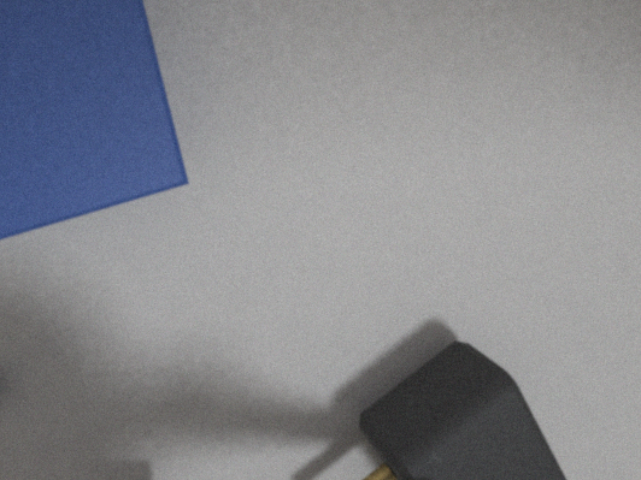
- Is it the charger seen at (459, 444) or the block seen at (13, 83) that's closer to the camera?
- the block
- What's the distance from my viewpoint to point (609, 61), in inches?
- 6.0 inches
- Between the charger seen at (459, 444) and the block seen at (13, 83), how far is it, in inches?
- 4.1 inches
- Which is farther from the spot the photo was taken from, point (199, 265) or point (360, 383)?
- point (360, 383)
- Which is at a greater distance from the camera, point (259, 235) or point (490, 242)?
- point (490, 242)
- What depth does the camera see point (445, 42) at, in inches?
- 5.4 inches
- please estimate depth for point (492, 443)
Report lengths in inches.
- 5.7 inches
- What is the true 3D distance from point (199, 265) to point (490, 242), in inches?
- 2.5 inches
